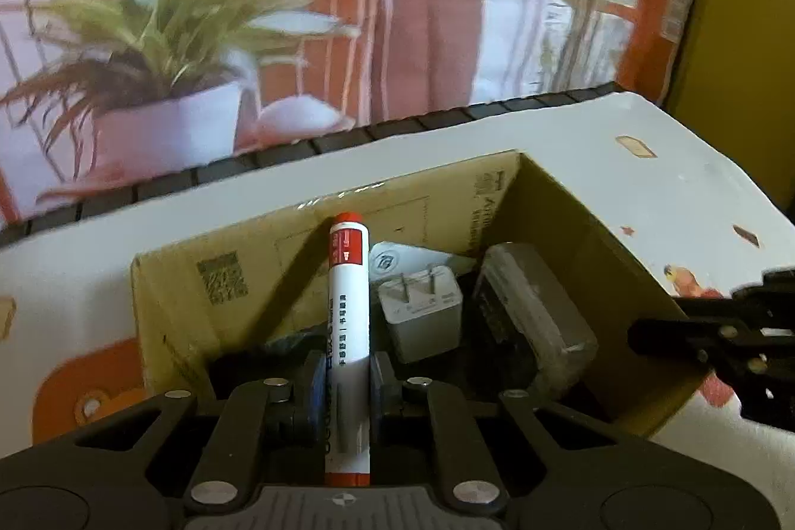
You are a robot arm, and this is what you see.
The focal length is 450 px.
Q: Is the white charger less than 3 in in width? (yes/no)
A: yes
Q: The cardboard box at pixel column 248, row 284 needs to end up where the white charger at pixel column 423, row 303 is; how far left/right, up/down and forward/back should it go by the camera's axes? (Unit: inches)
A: right: 3.2, down: 0.3, forward: 0.0
